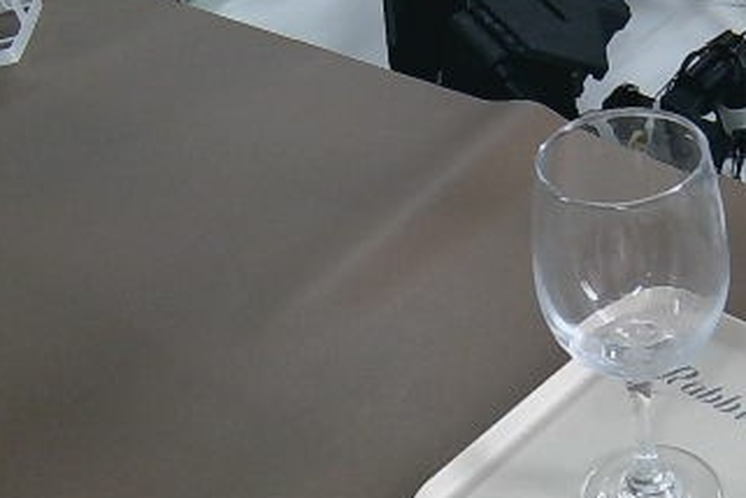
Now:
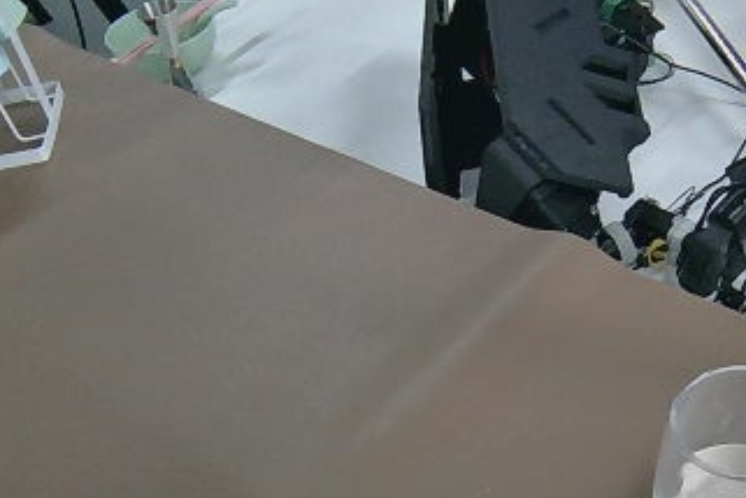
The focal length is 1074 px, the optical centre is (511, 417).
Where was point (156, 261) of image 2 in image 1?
[108, 146]
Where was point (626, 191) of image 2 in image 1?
[600, 71]
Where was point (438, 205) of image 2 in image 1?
[398, 84]
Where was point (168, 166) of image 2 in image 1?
[133, 62]
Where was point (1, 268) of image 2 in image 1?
out of view
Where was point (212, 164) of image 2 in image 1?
[177, 58]
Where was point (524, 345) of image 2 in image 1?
[472, 207]
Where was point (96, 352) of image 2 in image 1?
[35, 228]
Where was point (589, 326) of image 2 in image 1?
hidden
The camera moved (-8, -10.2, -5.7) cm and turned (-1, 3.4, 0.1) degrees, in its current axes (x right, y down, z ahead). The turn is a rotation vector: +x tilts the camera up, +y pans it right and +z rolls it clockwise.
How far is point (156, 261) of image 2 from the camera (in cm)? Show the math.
Same point in image 1: (108, 146)
Lens distortion: small
Corrected for the turn = (108, 146) rotated by (1, -3.4, -0.1) degrees = (31, 120)
Disparity in y = 120 - 261 = -141 px
Pixels from centre = 120 - 417 = -297 px
Depth = (focal length * move down - pixels from centre * move ahead) / disparity = (1074 * (-10.2) - (-297) * (-5.7)) / (-141) = (-10954.8 - 1692.9) / (-141) = -12647.7 / (-141) = 89.7 cm
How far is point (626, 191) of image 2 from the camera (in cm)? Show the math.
Same point in image 1: (600, 71)
Lens distortion: small
Corrected for the turn = (600, 71) rotated by (1, -3.4, -0.1) degrees = (536, 51)
Disparity in y = 51 - 191 = -140 px
Pixels from centre = 51 - 417 = -366 px
Depth = (focal length * move down - pixels from centre * move ahead) / disparity = (1074 * (-10.2) - (-366) * (-5.7)) / (-140) = (-10954.8 - 2086.2) / (-140) = -13041 / (-140) = 93.2 cm
